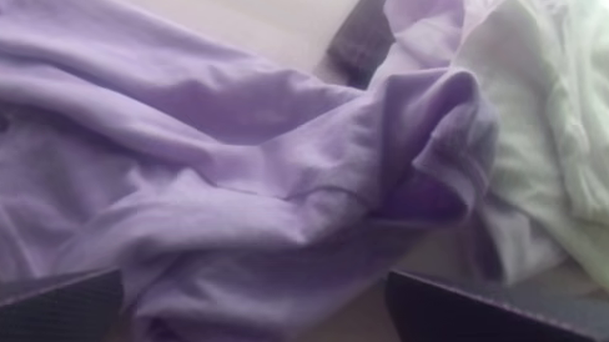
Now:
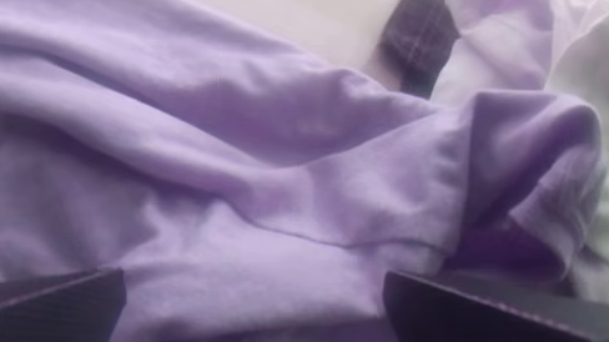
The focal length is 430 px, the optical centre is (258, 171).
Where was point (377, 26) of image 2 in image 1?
[327, 36]
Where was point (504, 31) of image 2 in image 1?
[429, 31]
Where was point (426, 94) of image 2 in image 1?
[362, 87]
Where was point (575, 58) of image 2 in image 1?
[476, 41]
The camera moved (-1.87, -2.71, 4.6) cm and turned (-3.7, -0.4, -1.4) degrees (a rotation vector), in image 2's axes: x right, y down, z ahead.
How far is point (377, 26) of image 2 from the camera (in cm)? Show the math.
Match in image 1: (327, 36)
Lens distortion: too large to triangulate
Depth by eye ≈ 25.1 cm
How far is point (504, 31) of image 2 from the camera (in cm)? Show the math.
Match in image 1: (429, 31)
Lens distortion: too large to triangulate
Depth by eye ≈ 19.1 cm
